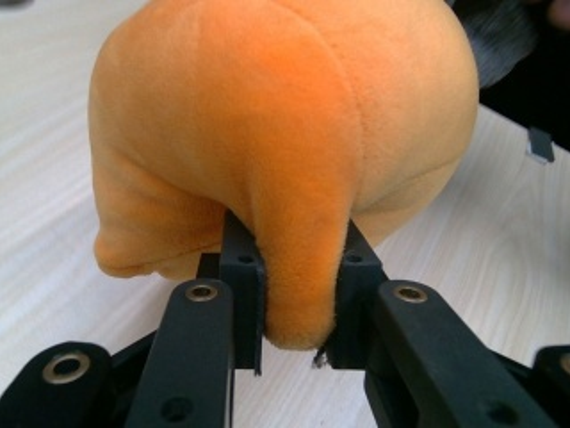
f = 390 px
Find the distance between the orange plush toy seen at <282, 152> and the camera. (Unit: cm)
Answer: Looks like 7.1 centimeters.
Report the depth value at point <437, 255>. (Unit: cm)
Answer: It's 26.8 centimeters away.
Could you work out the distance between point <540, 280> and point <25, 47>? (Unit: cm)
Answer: approx 41.5 centimeters
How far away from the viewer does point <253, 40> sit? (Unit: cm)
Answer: I'd estimate 6.8 centimeters.
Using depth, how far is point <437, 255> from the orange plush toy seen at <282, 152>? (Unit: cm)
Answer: Close to 22.5 centimeters.
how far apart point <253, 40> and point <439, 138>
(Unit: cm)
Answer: About 4.7 centimeters apart.
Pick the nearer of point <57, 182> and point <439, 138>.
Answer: Going with point <439, 138>.
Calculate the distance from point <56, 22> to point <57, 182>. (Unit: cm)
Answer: Around 18.4 centimeters.
